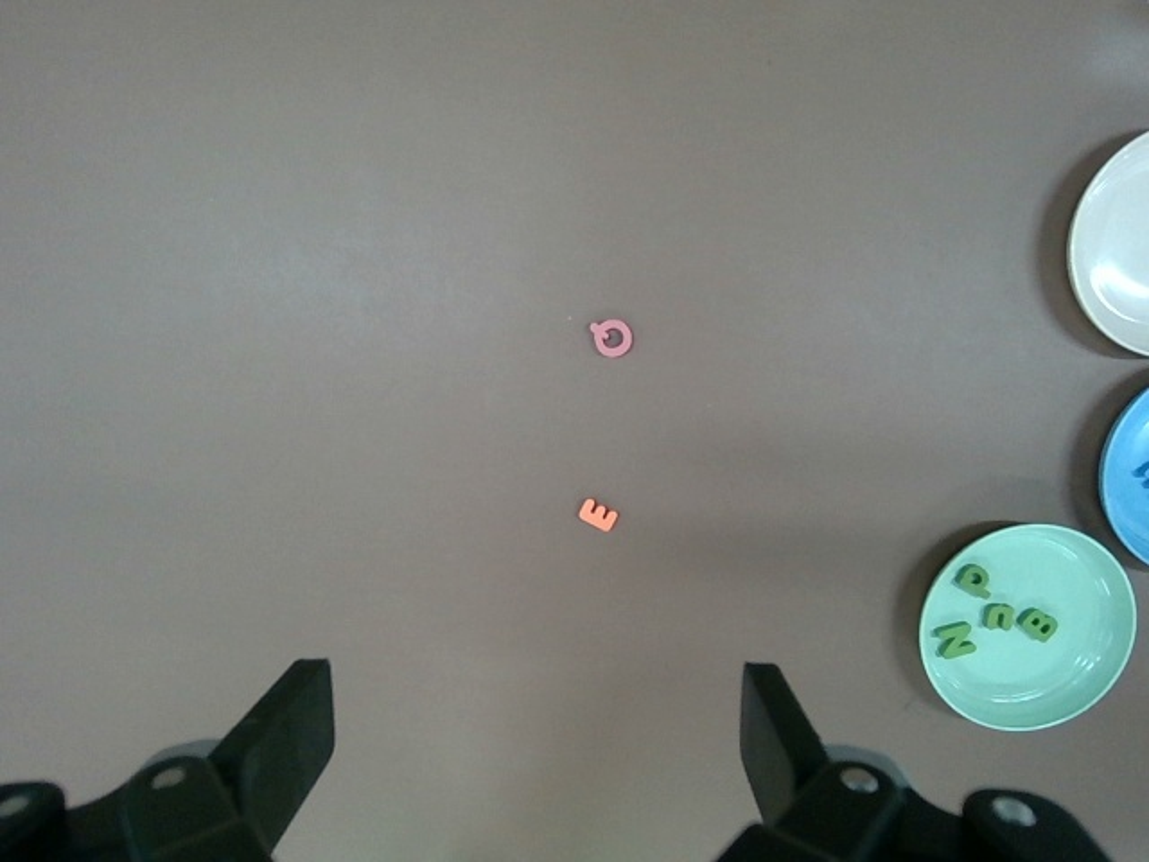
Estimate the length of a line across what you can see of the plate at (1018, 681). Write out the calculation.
Physical size: about 19.8 cm
Edge pixels: (1027, 525), (1027, 730)
Size in pixels = 730 - 525 = 205 px
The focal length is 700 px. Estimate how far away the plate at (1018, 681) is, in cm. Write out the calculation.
Depth = focal length * physical size / size in pixels = 700 * 19.8 / 205 = 67.6 cm
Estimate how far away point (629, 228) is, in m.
0.611
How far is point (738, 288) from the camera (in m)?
0.618
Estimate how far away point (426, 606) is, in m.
0.655
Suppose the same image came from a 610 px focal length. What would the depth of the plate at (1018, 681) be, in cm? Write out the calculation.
Depth = focal length * physical size / size in pixels = 610 * 19.8 / 205 = 58.9 cm
